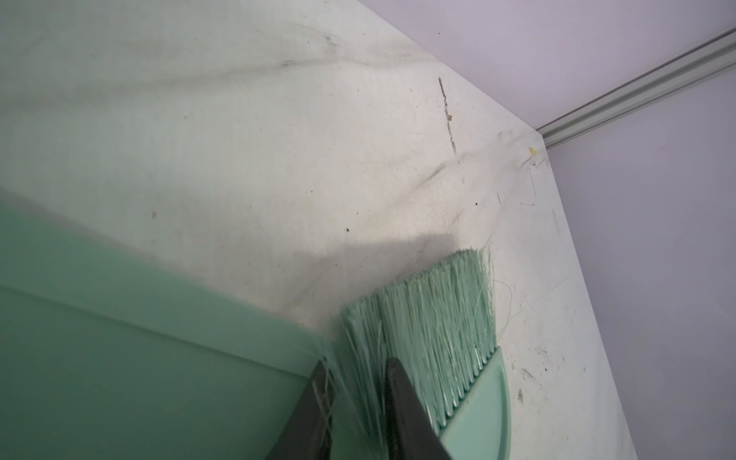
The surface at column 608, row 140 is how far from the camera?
40.1 centimeters.

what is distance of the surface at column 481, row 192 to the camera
23.0 centimeters.

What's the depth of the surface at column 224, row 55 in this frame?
11.1 centimeters.

